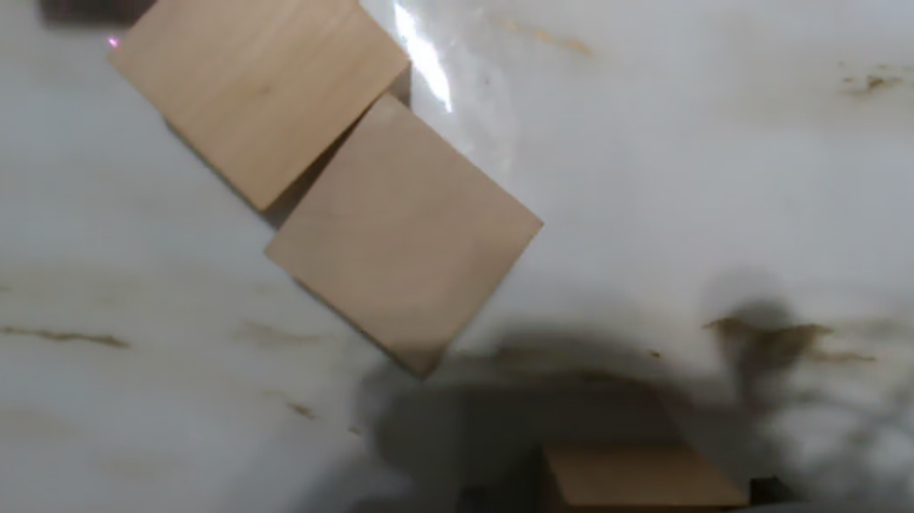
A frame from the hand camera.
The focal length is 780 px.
Width across the block near [406, 234], please. (Unit: inches) Number only.
Answer: 1.9
So how far away from us is the block near [406, 234] in this picture? (Unit: inches) Number only.
Answer: 7.3
